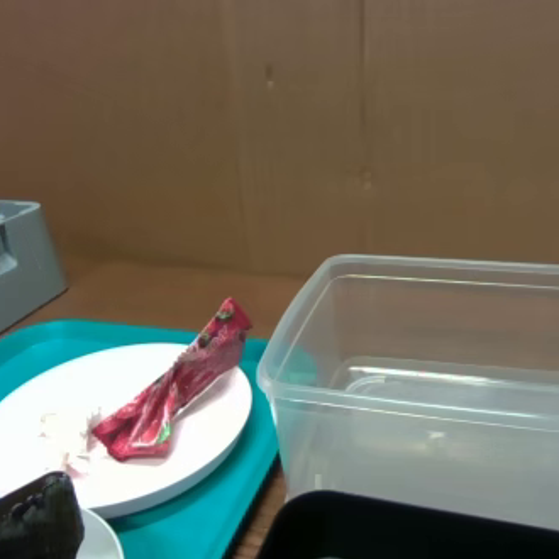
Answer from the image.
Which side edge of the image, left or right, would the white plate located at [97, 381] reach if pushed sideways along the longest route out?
right
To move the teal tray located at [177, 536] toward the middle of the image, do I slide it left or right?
right
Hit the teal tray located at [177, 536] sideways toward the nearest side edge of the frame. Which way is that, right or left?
left
